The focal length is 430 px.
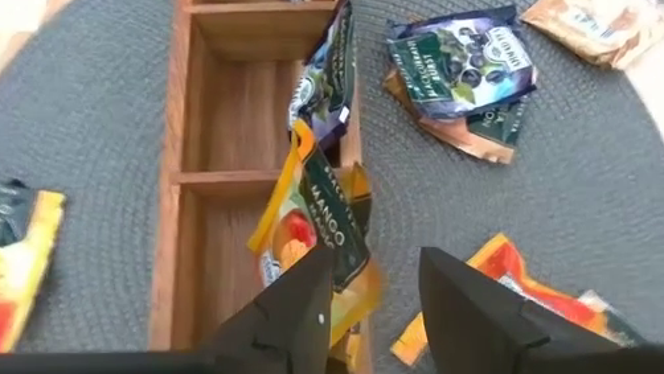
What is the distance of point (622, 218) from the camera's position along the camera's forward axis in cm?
21.1

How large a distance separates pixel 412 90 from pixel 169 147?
116 millimetres

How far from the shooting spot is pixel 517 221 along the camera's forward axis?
0.689 feet

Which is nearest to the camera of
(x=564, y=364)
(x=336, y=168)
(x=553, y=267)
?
(x=564, y=364)

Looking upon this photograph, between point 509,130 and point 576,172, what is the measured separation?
41mm

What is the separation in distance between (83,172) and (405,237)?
0.17 metres

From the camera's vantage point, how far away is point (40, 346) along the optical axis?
0.641 feet

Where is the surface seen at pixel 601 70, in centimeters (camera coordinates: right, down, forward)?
(14.9, -6.4, 23.4)

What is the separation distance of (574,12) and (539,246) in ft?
0.44

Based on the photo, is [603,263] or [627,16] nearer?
[603,263]

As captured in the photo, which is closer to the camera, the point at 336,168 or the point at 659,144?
the point at 336,168

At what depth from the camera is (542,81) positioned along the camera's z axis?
23.1cm

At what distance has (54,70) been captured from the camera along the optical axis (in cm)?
23.4

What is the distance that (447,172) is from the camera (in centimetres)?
21.7

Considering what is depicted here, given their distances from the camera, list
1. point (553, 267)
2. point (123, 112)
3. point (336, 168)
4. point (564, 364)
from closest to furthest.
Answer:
point (564, 364), point (336, 168), point (553, 267), point (123, 112)

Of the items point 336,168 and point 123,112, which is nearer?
point 336,168

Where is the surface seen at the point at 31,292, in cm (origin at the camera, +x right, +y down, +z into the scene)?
(-13.6, 4.8, 19.3)

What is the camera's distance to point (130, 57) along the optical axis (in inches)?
9.28

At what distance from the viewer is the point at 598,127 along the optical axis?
0.735 feet

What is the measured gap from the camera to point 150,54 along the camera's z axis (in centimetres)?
23.6

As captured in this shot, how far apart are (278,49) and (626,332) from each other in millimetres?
212

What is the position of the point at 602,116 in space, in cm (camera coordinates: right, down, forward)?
(14.5, -3.8, 22.6)

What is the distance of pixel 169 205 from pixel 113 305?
0.242 feet
